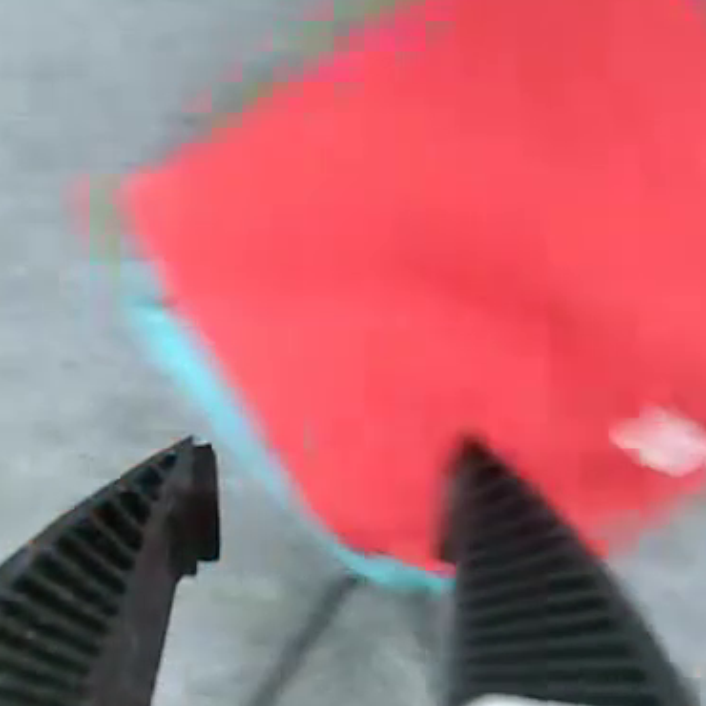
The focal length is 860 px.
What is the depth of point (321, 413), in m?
0.276
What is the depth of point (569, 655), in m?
0.088
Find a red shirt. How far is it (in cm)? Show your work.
Pixel: (504, 262)
Edge pixels: (351, 33), (658, 516)
Span in the image = √((658 − 351)² + (516 − 33)²) = 572 px
True span ≈ 17.9 cm
Distance = focal length × true span / span in the image = 860 × 17.9 / 572 = 26.9 cm
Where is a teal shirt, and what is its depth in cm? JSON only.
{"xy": [218, 397], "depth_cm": 28.0}
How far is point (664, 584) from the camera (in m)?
0.280
